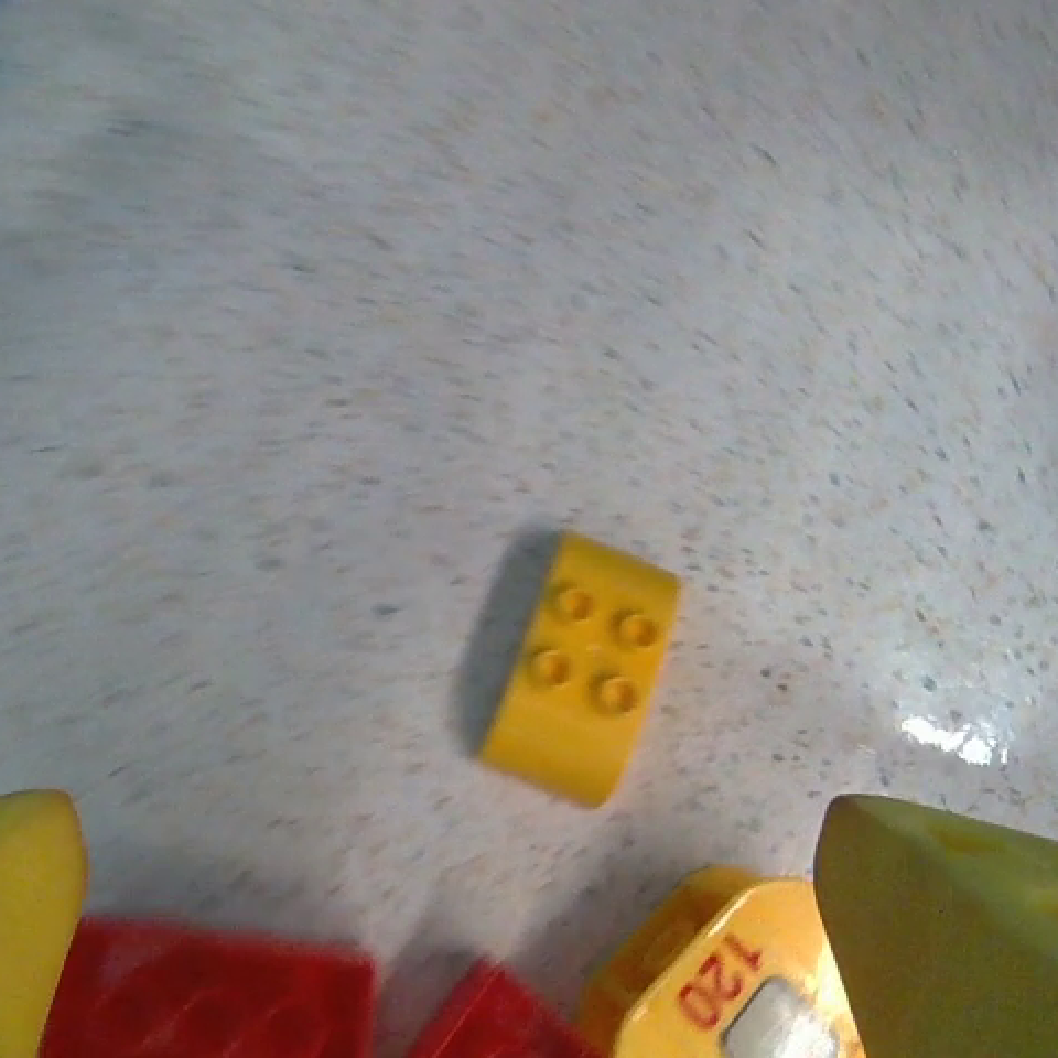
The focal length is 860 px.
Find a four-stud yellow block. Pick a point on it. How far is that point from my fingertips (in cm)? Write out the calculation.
Where the fingertips would meet: pixel (445, 842), depth ≈ 9.3 cm
Four-stud yellow block: pixel (578, 695), depth ≈ 19.6 cm
Ahead = object depth − fingertip depth = 19.6 − 9.3 = 10.3 cm
Right of the fingertips ≈ 3.2 cm
Down from the fingertips ≈ 0.4 cm
Total distance = √(ahead² + right² + down²) = √(10.3² + 3.2² + 0.4²) = 10.8 cm
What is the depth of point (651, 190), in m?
0.27
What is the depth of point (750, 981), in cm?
16.9
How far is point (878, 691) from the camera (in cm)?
22.2
